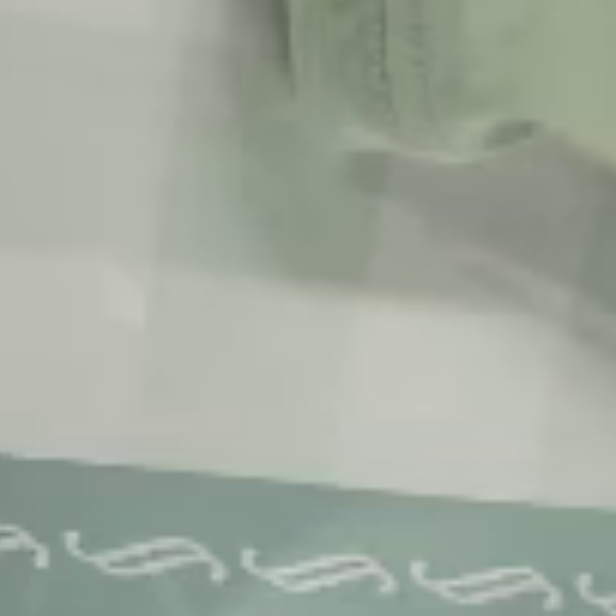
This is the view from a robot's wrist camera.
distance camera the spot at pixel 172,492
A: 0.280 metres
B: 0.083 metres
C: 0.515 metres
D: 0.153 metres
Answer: A
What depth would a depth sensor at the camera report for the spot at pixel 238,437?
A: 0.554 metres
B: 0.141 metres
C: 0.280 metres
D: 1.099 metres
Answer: C
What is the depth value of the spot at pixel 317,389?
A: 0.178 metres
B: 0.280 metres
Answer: B
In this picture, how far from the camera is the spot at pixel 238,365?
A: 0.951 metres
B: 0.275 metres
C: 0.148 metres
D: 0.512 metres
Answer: B
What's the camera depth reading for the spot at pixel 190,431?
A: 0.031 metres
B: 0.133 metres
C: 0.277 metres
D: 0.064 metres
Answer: C
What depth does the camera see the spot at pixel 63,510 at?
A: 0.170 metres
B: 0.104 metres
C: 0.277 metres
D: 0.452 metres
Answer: C
